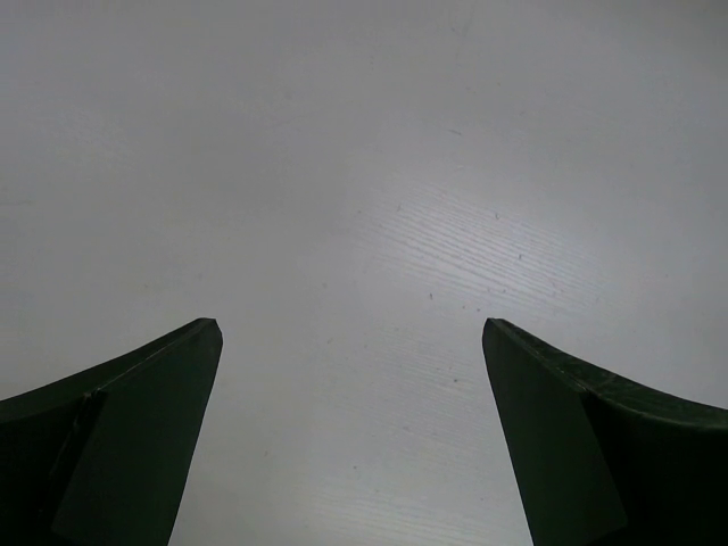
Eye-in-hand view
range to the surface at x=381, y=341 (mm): 360
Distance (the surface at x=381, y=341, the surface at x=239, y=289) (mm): 120
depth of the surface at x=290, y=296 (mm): 353
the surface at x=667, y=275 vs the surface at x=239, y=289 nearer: surface at x=239, y=289
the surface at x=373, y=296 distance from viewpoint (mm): 363
